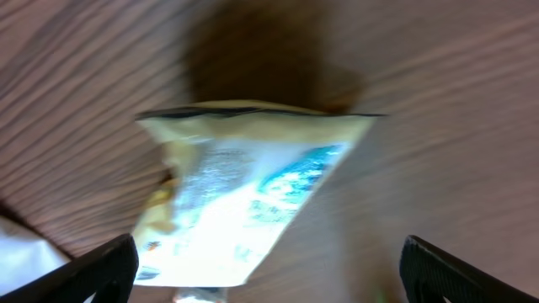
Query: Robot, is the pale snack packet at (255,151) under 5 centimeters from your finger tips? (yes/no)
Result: No.
